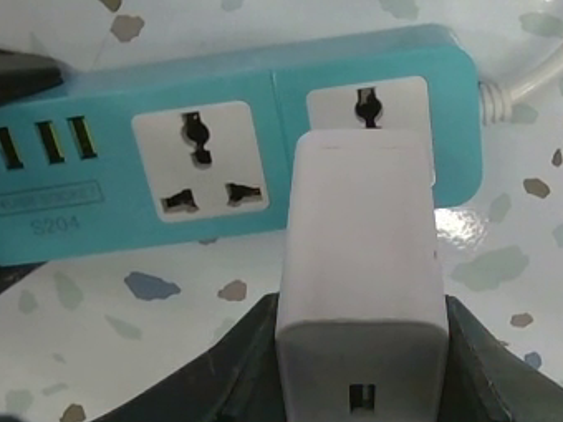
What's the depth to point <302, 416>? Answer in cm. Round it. Approx. 13 centimetres.
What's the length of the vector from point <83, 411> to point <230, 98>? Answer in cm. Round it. Approx. 15 centimetres.
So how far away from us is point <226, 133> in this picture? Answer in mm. Approx. 188 millimetres.
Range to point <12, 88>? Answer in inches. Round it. Approx. 8 inches.
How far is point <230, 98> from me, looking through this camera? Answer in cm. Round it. Approx. 18 centimetres.
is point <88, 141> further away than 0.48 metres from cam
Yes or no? No.
